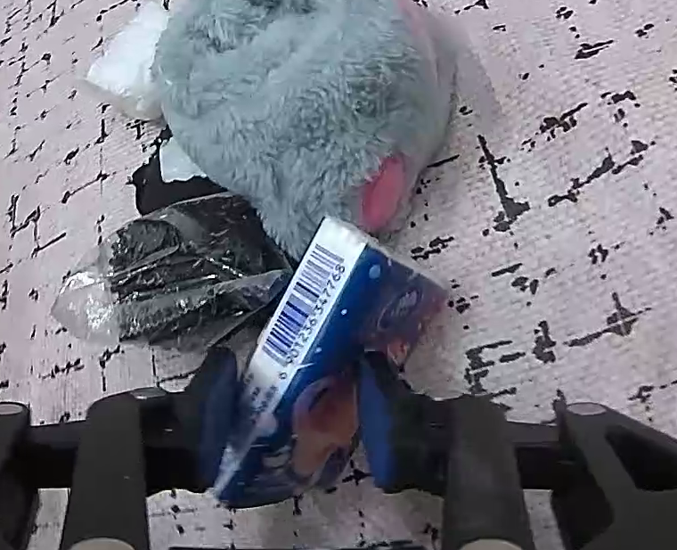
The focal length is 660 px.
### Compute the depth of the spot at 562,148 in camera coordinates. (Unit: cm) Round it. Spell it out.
eighteen centimetres

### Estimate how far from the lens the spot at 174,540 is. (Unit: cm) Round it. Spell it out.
twenty centimetres

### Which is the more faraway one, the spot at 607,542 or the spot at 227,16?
the spot at 227,16

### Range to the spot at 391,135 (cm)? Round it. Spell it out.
sixteen centimetres

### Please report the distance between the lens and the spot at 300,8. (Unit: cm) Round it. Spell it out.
sixteen centimetres

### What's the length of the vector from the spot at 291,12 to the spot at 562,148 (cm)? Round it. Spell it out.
eight centimetres

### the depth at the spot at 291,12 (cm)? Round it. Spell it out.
sixteen centimetres

